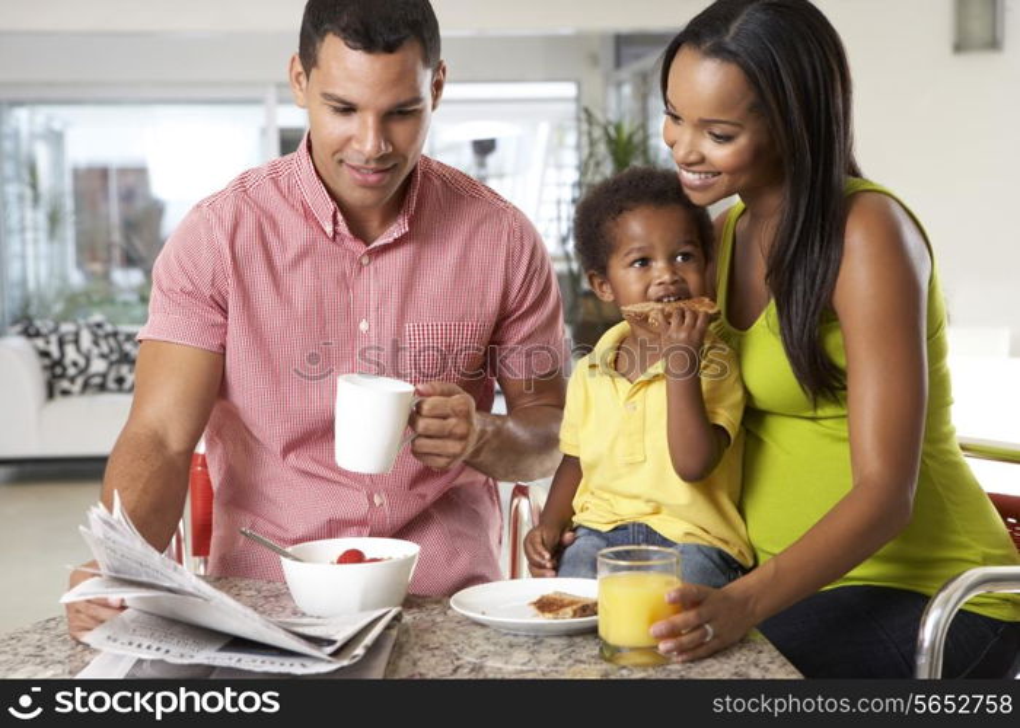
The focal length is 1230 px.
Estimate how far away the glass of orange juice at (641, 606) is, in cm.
122.3
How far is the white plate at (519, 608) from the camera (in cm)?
139.6
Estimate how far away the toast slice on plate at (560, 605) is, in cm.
136.1
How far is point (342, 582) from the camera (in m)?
1.357
